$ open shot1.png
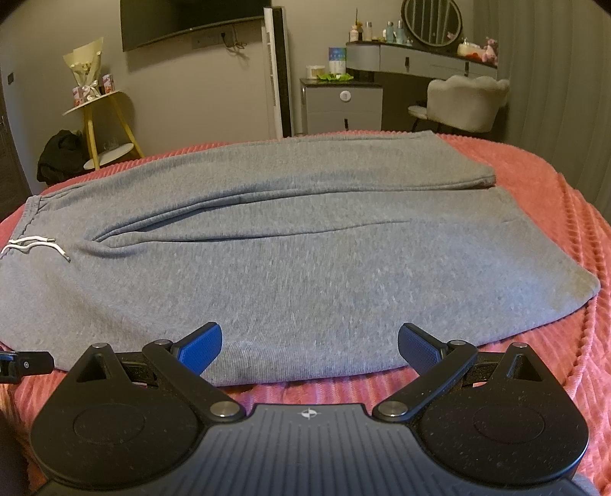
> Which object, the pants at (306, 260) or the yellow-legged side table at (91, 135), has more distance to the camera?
The yellow-legged side table
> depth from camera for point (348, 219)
About 33.7 cm
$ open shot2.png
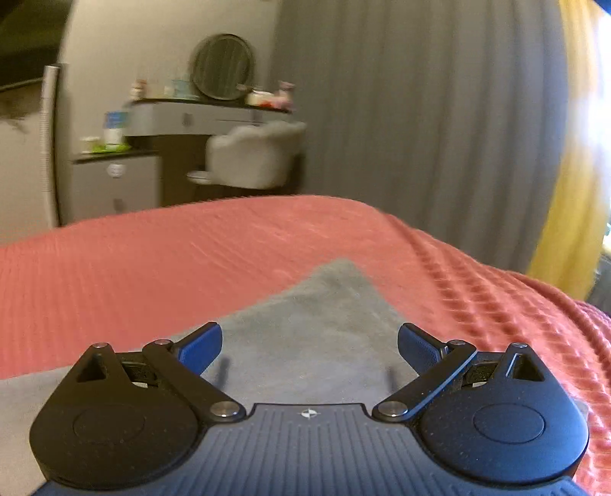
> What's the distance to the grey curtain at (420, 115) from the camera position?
About 108.7 cm
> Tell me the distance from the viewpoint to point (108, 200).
About 105.3 cm
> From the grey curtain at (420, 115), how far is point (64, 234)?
About 130.9 cm
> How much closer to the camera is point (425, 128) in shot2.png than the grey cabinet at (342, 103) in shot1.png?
29.5 cm
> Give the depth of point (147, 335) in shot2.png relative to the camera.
About 15.6 cm
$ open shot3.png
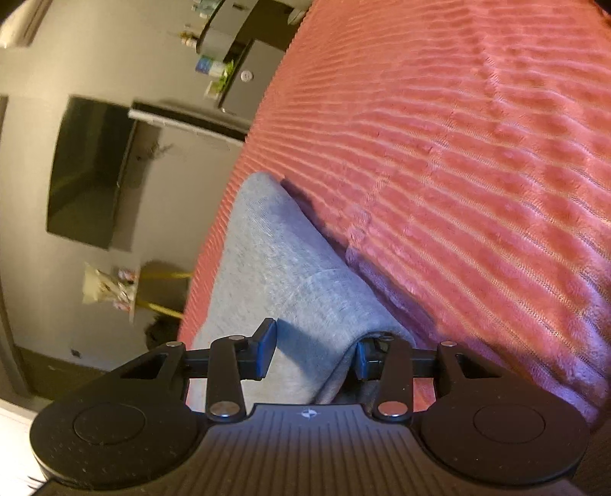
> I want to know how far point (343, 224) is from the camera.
About 21.7 cm
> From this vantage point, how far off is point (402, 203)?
About 17.2 cm
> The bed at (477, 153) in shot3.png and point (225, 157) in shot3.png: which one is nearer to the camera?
The bed at (477, 153) in shot3.png
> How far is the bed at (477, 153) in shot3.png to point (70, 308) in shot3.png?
About 300.2 cm
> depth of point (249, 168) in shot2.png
About 129.4 cm
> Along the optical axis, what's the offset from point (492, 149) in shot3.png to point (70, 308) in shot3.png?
About 184.1 cm
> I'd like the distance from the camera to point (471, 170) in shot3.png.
About 13.1 cm
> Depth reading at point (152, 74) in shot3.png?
About 131.1 cm
